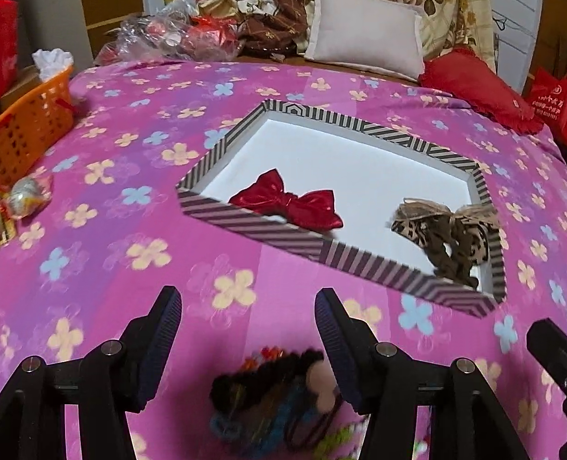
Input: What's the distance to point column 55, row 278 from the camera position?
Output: The camera is 21.5 centimetres from point column 55, row 278.
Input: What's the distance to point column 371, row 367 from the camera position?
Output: The camera is 7.6 centimetres from point column 371, row 367.
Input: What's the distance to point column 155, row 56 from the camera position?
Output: The camera is 64.9 centimetres from point column 155, row 56.
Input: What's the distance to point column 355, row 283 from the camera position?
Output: The camera is 24.5 centimetres from point column 355, row 283.
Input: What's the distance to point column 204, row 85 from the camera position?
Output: The camera is 52.5 centimetres from point column 204, row 85.
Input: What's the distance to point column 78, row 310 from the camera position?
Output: The camera is 19.9 centimetres from point column 78, row 310.
